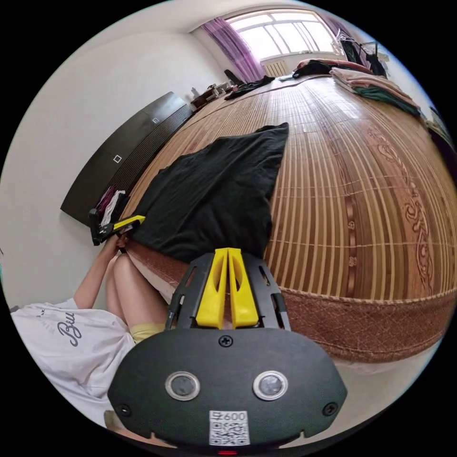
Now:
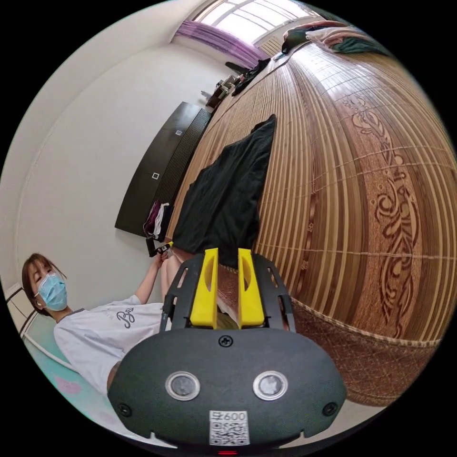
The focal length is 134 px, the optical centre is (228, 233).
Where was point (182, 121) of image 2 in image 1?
[162, 110]
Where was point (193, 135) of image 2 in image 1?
[169, 127]
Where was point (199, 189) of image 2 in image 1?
[173, 176]
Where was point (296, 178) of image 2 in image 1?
[325, 179]
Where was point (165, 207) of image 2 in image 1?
[120, 195]
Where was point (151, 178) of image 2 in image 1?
[112, 160]
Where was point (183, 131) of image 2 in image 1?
[161, 120]
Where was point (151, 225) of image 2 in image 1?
[100, 213]
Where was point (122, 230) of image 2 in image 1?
[67, 214]
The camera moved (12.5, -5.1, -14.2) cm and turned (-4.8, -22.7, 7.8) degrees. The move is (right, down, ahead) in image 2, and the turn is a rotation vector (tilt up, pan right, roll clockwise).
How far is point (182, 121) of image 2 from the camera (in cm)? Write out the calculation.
Same point in image 1: (162, 110)
Lens distortion: too large to triangulate
Estimated depth ~ 210.4 cm
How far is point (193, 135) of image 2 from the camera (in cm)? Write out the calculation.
Same point in image 1: (169, 127)
Lens distortion: too large to triangulate
Estimated depth ~ 220.5 cm
